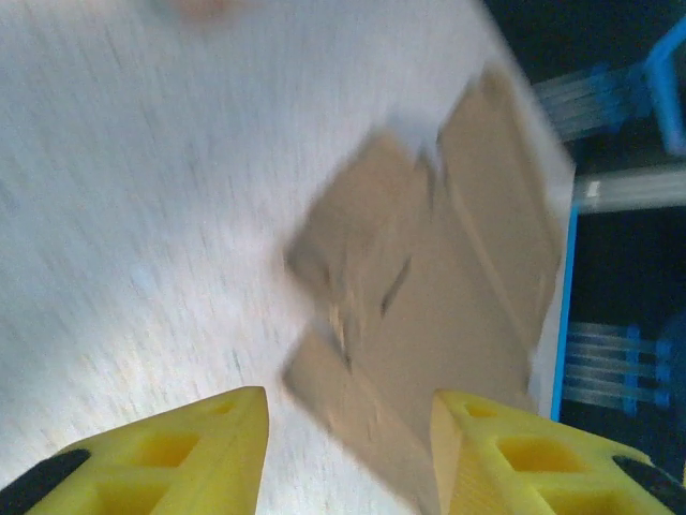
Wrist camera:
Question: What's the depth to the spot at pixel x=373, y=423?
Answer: Close to 13.1 in.

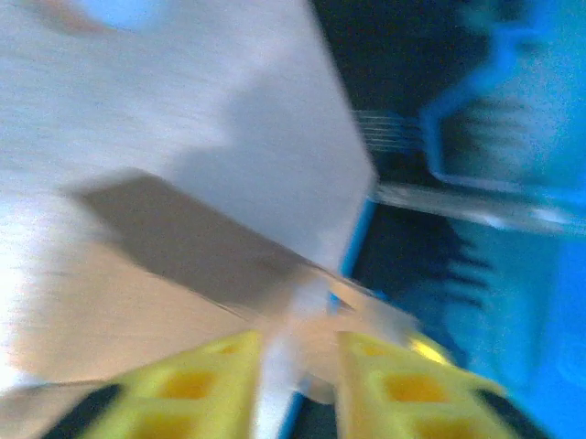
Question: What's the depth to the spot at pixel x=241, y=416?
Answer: Close to 2.8 in.

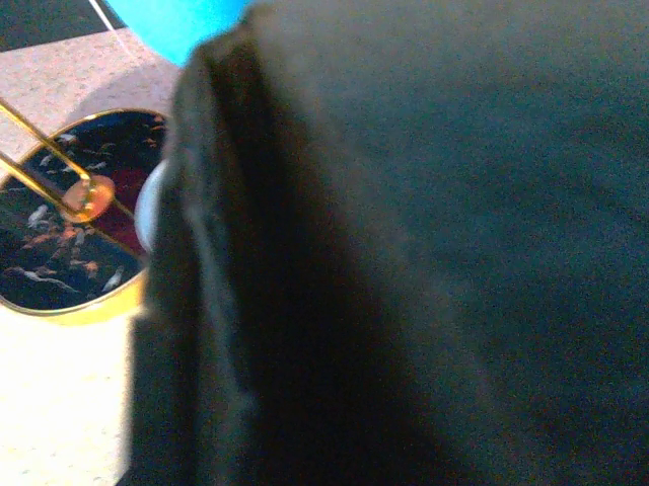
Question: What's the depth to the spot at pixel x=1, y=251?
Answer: Close to 9.6 in.

